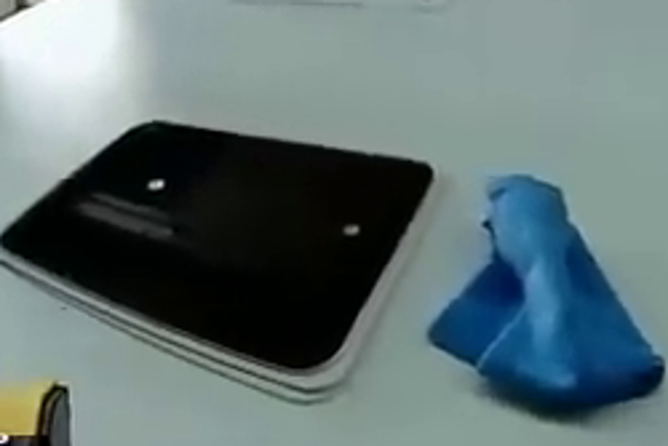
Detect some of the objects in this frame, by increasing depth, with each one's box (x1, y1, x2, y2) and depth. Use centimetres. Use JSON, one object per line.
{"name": "blue cloth", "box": [430, 176, 665, 411], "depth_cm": 19.0}
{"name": "black tablet", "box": [0, 123, 433, 374], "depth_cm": 26.9}

